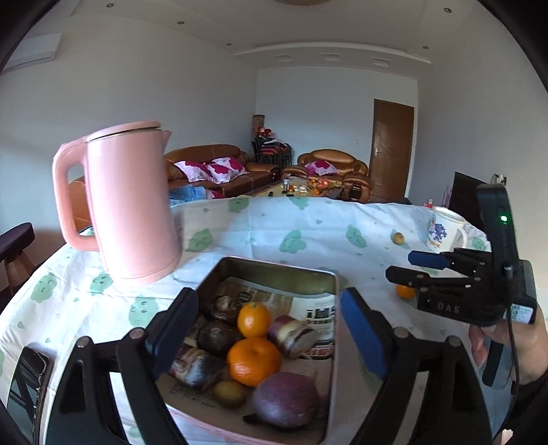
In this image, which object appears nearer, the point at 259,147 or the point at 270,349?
the point at 270,349

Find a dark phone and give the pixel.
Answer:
[27,383]

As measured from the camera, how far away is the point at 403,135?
324.6 cm

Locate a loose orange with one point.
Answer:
(405, 291)

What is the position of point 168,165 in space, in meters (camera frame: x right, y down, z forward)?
(-1.208, -0.835, 2.246)

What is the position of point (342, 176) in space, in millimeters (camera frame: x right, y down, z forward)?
(1295, -1003, 3384)

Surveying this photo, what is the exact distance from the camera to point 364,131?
356.1cm

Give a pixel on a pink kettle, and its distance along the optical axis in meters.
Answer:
(130, 205), 0.229 meters

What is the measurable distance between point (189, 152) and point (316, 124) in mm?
2726

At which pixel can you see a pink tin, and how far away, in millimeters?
[274, 274], 264 millimeters

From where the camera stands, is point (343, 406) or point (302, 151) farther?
point (302, 151)

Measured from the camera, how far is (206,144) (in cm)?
317.0

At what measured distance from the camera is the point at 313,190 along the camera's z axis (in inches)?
81.05

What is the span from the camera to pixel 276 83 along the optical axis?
12.462ft

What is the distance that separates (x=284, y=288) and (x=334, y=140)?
14.215 feet

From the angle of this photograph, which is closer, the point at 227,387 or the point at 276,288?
the point at 227,387

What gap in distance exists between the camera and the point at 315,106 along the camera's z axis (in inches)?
146.88

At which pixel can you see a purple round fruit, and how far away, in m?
(286, 399), 0.105 m

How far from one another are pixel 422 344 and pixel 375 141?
452.8cm

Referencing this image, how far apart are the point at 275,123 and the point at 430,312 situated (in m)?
4.799

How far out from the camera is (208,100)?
9.508ft

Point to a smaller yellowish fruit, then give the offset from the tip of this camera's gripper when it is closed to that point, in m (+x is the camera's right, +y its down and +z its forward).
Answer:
(398,237), offset (0.298, -0.027, 0.282)

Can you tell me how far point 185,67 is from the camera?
2.220 meters
